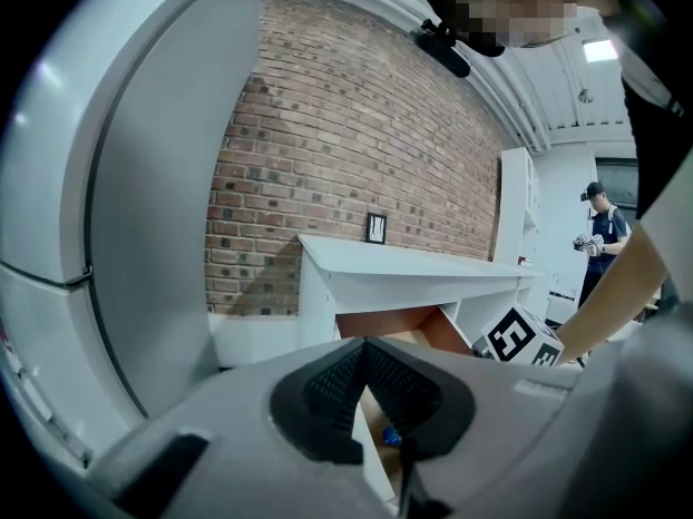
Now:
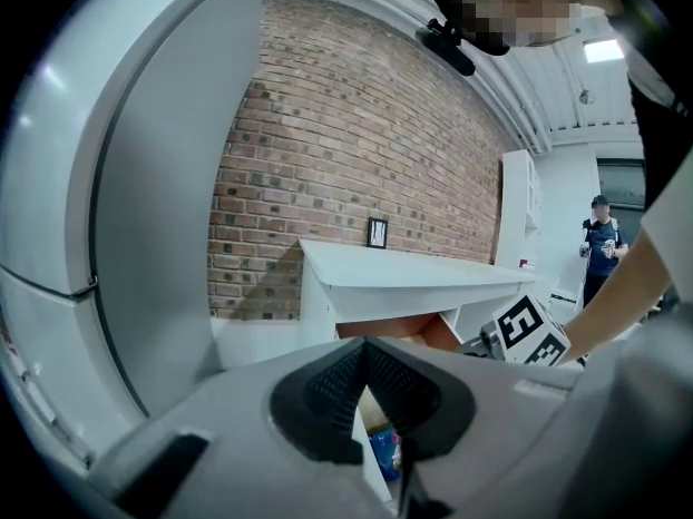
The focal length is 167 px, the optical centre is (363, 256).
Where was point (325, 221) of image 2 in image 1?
[324, 215]
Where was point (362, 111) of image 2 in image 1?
[361, 107]
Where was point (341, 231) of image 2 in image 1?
[340, 226]
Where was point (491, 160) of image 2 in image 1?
[490, 158]
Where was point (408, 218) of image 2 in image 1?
[407, 214]
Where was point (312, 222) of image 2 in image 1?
[311, 216]
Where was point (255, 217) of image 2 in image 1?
[253, 212]
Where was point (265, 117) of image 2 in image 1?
[264, 111]
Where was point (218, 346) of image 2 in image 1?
[216, 343]
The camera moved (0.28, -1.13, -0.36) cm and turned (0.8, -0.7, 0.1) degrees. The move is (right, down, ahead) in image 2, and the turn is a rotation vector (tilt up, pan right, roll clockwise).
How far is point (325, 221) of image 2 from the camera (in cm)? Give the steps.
Same point in image 1: (324, 215)
Lens distortion: small
Corrected for the turn = (324, 215) rotated by (-0.8, 0.7, -0.1) degrees = (326, 218)
Shift in y = 218 - 221 = -3 px, too small to triangulate
Estimated depth ~ 75.3 cm
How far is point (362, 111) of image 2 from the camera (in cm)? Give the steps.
Same point in image 1: (361, 107)
Lens distortion: too large to triangulate
Estimated depth ~ 72.9 cm
